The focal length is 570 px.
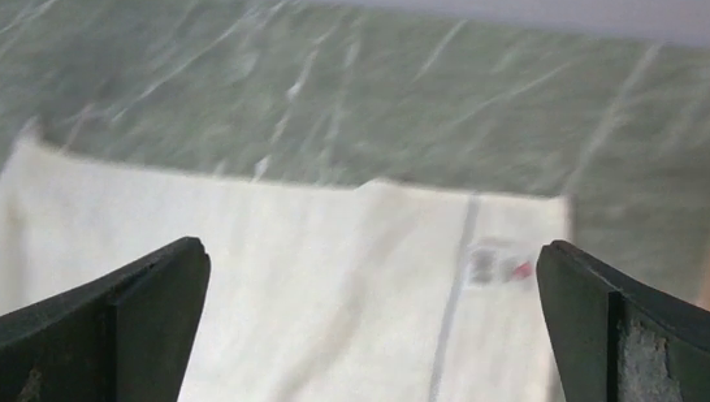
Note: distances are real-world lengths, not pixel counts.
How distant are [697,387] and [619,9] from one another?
37.6cm

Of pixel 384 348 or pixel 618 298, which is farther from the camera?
pixel 384 348

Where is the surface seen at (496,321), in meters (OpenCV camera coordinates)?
(0.092, 0.078, 0.364)

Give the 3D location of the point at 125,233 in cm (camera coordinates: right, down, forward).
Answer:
(-19.6, 2.8, 49.9)

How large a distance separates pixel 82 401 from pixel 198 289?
55mm

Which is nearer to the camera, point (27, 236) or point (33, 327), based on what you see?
point (33, 327)

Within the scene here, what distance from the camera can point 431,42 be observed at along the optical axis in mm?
456

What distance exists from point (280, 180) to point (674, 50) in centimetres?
31.1

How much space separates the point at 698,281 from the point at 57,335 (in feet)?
1.152

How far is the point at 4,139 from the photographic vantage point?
1.966 ft

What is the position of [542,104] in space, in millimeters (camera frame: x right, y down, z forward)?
(138, -71, 403)

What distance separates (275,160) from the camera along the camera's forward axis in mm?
470

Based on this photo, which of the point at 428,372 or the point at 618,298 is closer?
the point at 618,298

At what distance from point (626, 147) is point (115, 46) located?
499 millimetres

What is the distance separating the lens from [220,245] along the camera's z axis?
0.460 meters

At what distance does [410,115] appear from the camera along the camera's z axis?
439 mm

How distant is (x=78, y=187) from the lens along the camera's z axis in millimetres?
537

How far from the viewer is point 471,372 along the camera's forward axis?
1.178 ft

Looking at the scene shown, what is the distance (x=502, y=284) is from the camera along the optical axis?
37.1 centimetres

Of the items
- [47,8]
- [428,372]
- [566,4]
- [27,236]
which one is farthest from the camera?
[47,8]

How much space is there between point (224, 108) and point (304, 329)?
0.216 meters

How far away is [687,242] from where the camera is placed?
338mm

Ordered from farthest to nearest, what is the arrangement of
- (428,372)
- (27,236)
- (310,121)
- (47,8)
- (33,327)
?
(47,8), (27,236), (310,121), (428,372), (33,327)
